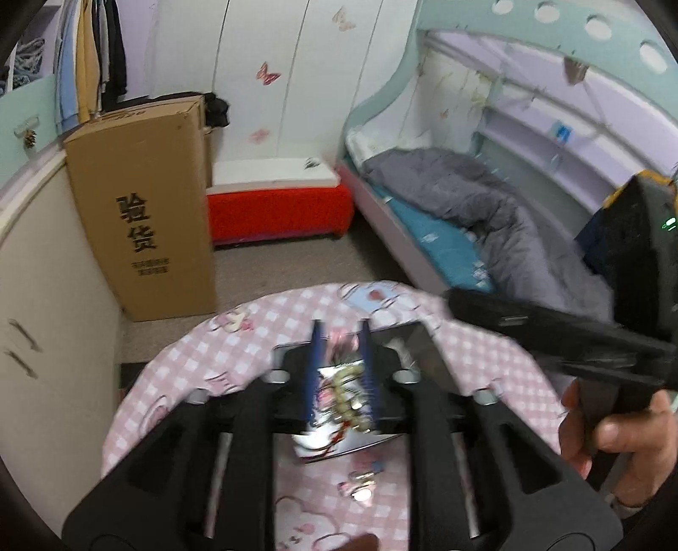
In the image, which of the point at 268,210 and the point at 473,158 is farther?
the point at 473,158

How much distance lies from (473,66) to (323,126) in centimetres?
119.8

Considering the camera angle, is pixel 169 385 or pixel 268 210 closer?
pixel 169 385

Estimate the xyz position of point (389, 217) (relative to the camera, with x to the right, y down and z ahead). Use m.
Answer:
(0.214, -0.196, 1.136)

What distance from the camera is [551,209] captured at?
1312 mm

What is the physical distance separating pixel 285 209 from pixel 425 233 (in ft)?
2.20

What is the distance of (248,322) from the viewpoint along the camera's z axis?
0.885 ft

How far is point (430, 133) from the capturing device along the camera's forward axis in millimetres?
1621

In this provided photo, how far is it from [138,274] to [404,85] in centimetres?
168.4

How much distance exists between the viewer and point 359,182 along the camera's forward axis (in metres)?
1.34

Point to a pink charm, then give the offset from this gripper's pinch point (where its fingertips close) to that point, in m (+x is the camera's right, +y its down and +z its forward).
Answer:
(341, 341), offset (0.001, 0.032, 0.082)

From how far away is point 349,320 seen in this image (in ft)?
0.98

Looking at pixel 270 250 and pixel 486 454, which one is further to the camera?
pixel 270 250

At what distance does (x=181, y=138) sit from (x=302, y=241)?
991mm

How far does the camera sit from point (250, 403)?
2.58 inches

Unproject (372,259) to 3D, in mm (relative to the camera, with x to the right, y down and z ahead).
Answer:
(178, -16, 1497)

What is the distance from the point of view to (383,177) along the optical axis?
1229 millimetres

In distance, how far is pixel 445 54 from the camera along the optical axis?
1.19 m
